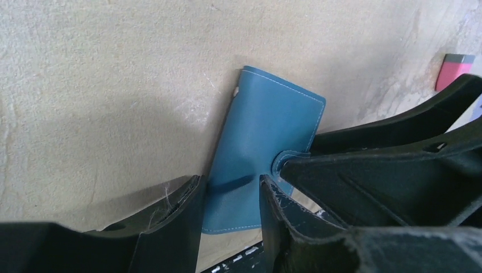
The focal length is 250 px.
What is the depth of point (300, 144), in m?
0.17
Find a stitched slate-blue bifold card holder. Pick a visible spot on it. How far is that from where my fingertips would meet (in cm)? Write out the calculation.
Where the fingertips would meet: at (231, 180), depth ≈ 14.8 cm
Stitched slate-blue bifold card holder: at (275, 113), depth ≈ 15.1 cm
Ahead = object depth − fingertip depth = 15.1 − 14.8 = 0.3 cm
Right of the fingertips ≈ 2.7 cm
Down from the fingertips ≈ -4.1 cm
Straight-line distance = √(ahead² + right² + down²) = √(0.3² + 2.7² + (-4.1)²) = 4.9 cm
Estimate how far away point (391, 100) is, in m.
0.28
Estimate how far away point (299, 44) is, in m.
0.17
